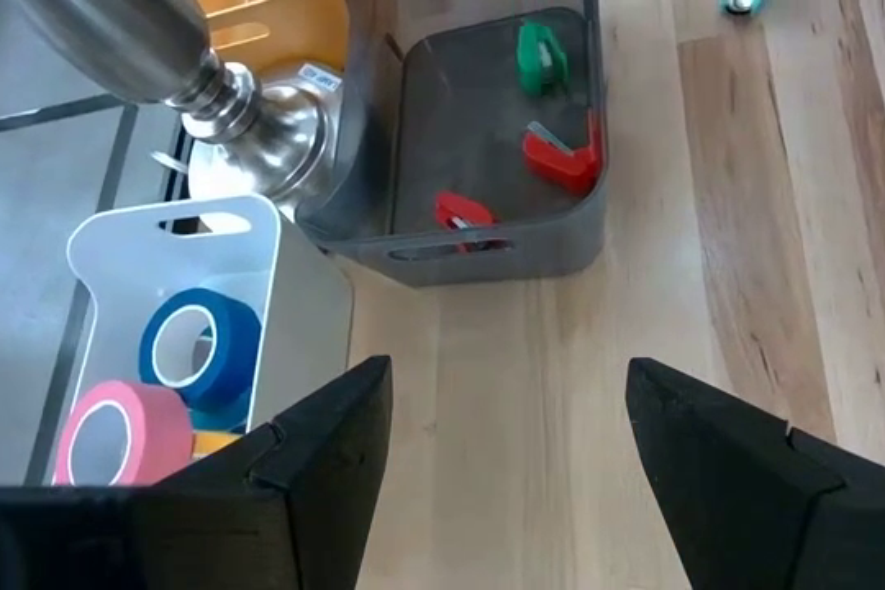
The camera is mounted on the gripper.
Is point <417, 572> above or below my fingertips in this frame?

below

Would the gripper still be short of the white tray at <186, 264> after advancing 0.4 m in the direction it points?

no

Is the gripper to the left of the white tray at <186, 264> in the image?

no

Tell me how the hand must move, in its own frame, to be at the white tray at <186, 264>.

0.181 m left, 0.033 m down and 0.211 m forward

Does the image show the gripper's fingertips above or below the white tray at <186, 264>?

below

